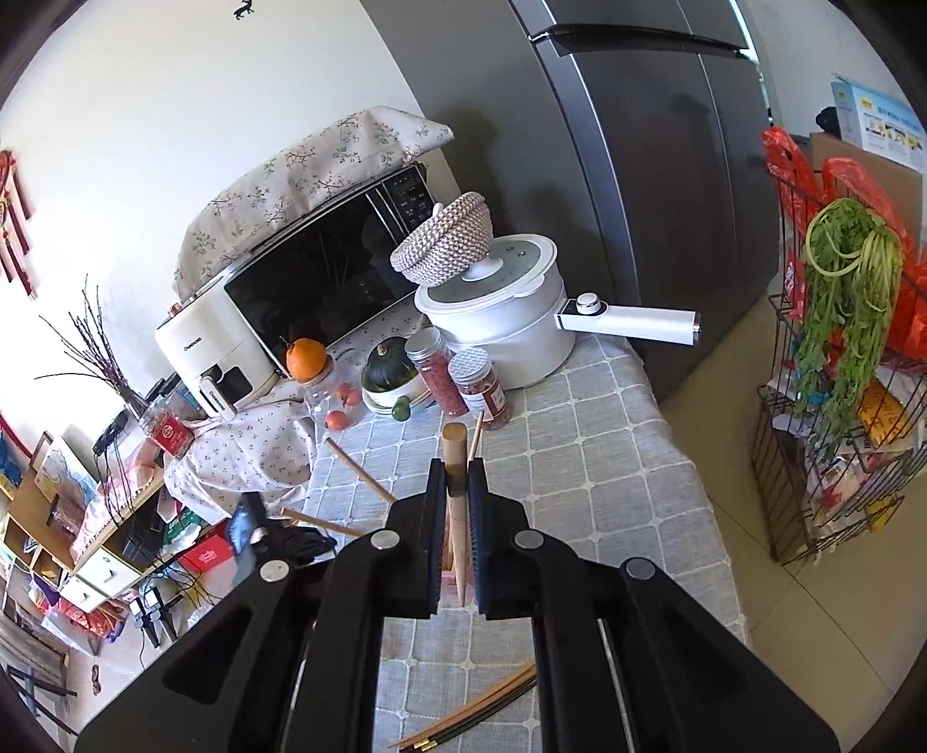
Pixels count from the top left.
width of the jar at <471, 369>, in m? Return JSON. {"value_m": 0.054}
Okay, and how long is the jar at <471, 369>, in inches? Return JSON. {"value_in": 4.9}
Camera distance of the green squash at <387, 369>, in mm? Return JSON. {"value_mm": 611}
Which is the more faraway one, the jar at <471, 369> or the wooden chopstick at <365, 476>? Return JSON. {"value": "jar"}
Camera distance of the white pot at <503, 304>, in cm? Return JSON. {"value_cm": 45.7}
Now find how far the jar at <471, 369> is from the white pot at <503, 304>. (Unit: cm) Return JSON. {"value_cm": 9.7}
